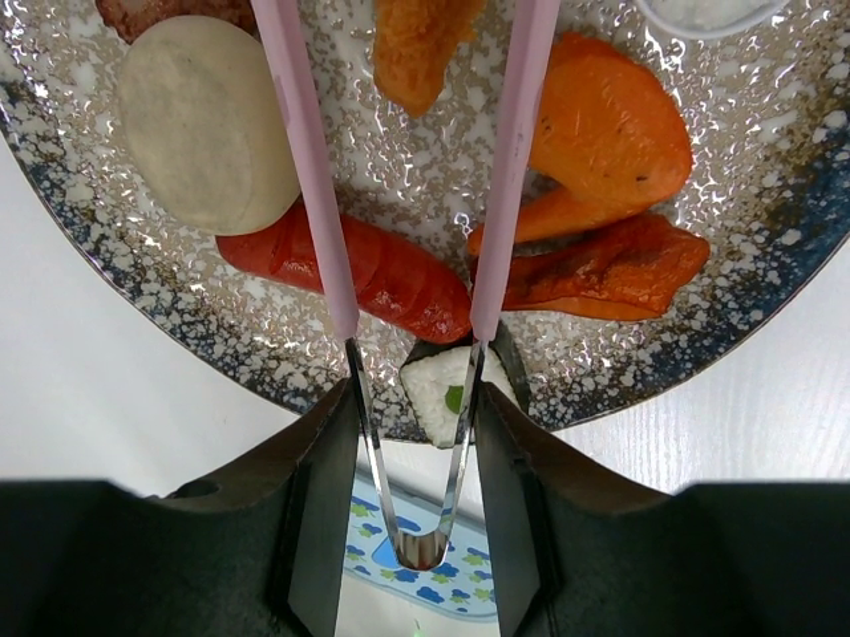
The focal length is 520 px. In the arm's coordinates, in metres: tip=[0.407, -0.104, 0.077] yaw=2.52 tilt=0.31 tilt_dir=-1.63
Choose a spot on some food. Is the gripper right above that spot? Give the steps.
Food: pixel (385, 272)
Where the gripper would land: (437, 326)
Error right in the image ≈ -0.018 m
Error up in the image ≈ 0.018 m
Image right, in the arm's axes = (cos(yaw), sin(yaw)) = (cos(2.52), sin(2.52)) = (-0.813, 0.582)
Image up, in the arm's axes = (-sin(yaw), cos(yaw)) = (-0.582, -0.813)
Move = error right × image right + error up × image up = -0.018 × (-0.813, 0.582) + 0.018 × (-0.582, -0.813) = (0.004, -0.025) m
New position = tip + move = (0.407, -0.104) + (0.004, -0.025) = (0.411, -0.129) m
Length of the move = √(0.004² + (-0.025)²) = 0.025 m
Lined up (within 0.02 m)? 0.025 ≥ 0.02, so no
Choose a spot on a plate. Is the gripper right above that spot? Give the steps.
Plate: pixel (744, 266)
Where the gripper would land: (437, 326)
Error right in the image ≈ 0.095 m
Error up in the image ≈ 0.024 m
Image right, in the arm's axes = (cos(yaw), sin(yaw)) = (cos(2.52), sin(2.52)) = (-0.813, 0.582)
Image up, in the arm's axes = (-sin(yaw), cos(yaw)) = (-0.582, -0.813)
Move = error right × image right + error up × image up = 0.095 × (-0.813, 0.582) + 0.024 × (-0.582, -0.813) = (-0.091, 0.036) m
New position = tip + move = (0.407, -0.104) + (-0.091, 0.036) = (0.316, -0.068) m
Length of the move = √((-0.091)² + 0.036²) = 0.098 m
Lined up (within 0.02 m)? 0.098 ≥ 0.02, so no
